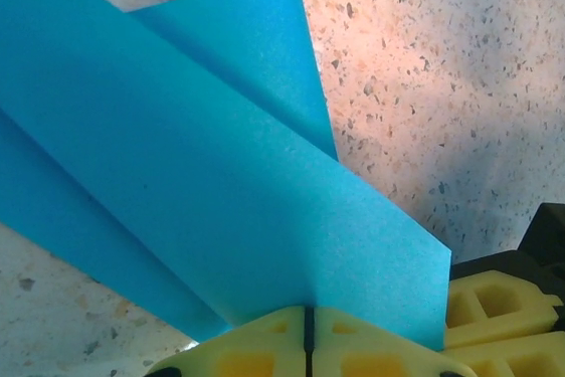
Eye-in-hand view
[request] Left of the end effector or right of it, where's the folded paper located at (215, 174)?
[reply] Left
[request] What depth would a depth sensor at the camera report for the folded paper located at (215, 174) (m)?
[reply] Around 0.077 m
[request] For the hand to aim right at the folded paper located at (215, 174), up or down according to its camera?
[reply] Up
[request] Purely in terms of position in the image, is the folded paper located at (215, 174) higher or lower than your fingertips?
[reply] Higher
